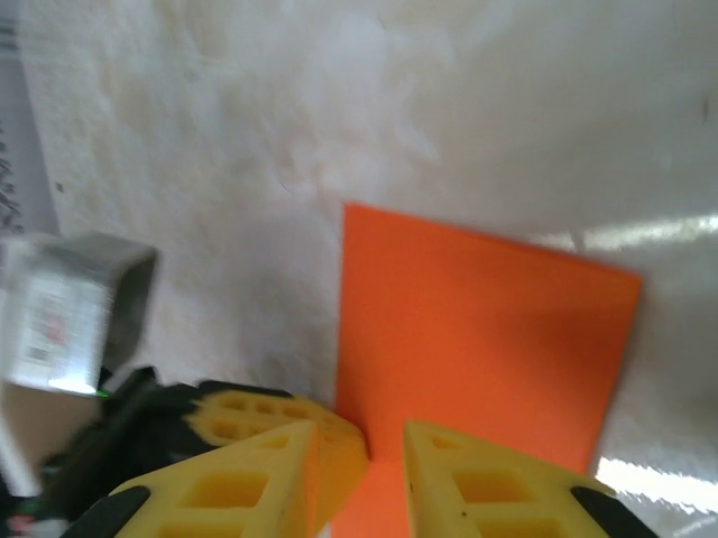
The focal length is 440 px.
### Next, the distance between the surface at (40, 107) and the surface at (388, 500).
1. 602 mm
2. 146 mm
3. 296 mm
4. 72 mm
1

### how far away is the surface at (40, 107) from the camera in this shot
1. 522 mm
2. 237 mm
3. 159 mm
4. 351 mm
1

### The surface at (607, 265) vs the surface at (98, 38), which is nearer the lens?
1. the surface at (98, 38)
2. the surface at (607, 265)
2

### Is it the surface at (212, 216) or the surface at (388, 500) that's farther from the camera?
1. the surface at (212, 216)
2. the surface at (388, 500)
1

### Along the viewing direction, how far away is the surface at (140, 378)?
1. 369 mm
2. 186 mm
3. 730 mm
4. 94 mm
2

